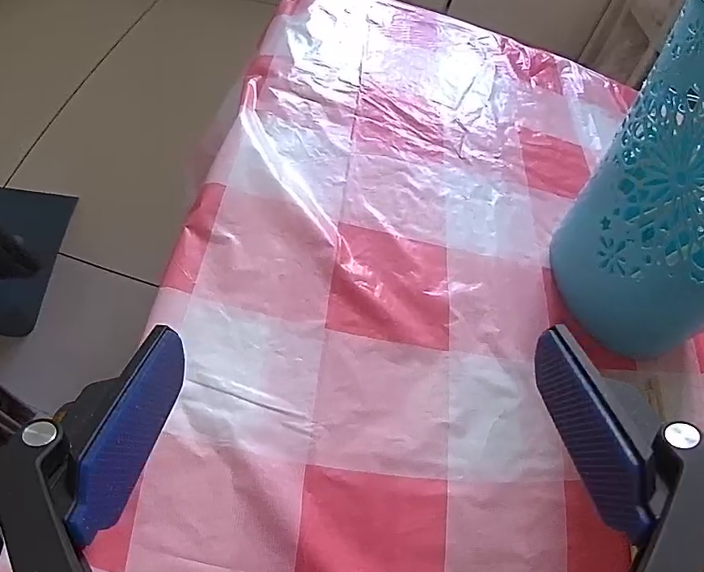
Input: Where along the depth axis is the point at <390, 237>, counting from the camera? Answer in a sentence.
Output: From where the picture was taken, the point at <390, 237> is about 24.3 centimeters away.
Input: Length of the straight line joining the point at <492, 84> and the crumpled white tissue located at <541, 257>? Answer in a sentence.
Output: I don't see the crumpled white tissue anywhere in the frame.
